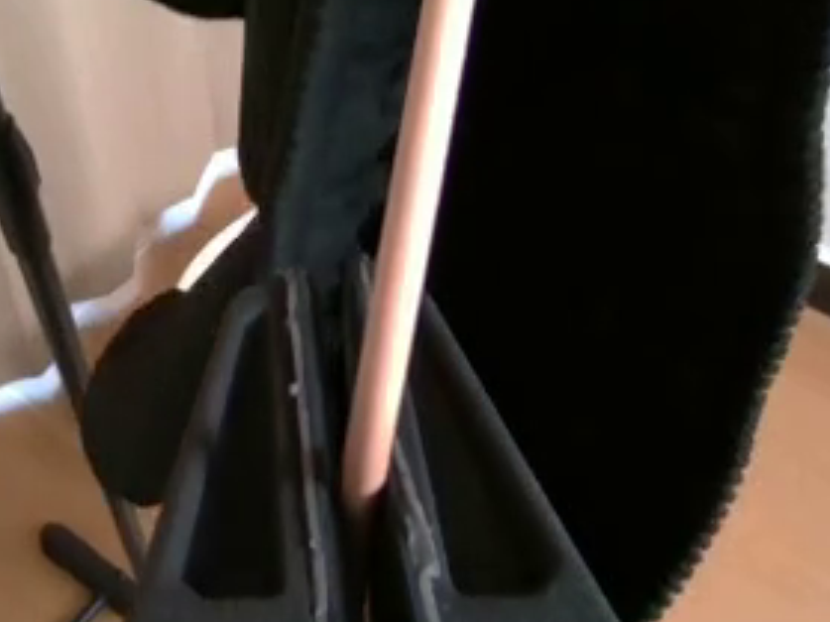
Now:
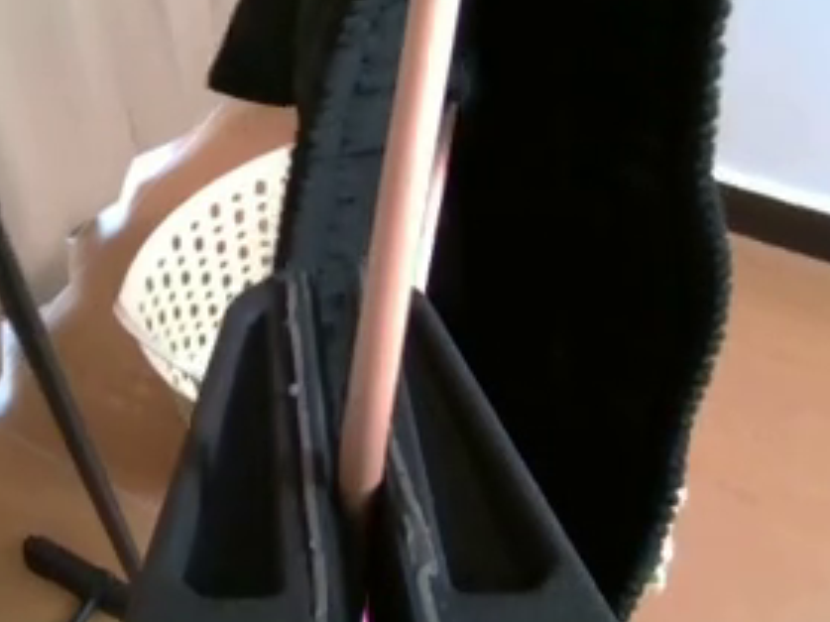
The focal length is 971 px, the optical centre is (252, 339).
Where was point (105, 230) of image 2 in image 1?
[171, 227]
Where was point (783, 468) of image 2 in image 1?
[828, 566]
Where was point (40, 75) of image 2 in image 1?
[120, 66]
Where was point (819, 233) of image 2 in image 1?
out of view
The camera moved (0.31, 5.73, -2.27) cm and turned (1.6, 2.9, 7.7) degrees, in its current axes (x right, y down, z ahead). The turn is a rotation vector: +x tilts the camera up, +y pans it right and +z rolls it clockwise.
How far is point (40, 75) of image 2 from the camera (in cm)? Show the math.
In image 1: (120, 66)
Lens distortion: small
With the camera's turn undone = (120, 66) rotated by (-1.6, -2.9, -7.7) degrees = (37, 116)
Disparity in y = 116 - 75 = 41 px
Pixels from centre = 116 - 339 = -223 px
Depth = (focal length * move down - pixels from centre * move ahead) / disparity = (971 * 5.73 - (-223) * (-2.27)) / 41 = (5563.83 - 506.21) / 41 = 5057.62 / 41 = 123.4 cm
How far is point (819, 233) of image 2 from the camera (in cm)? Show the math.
In image 1: out of view, so can't triangulate
Depth ≈ 143.6 cm
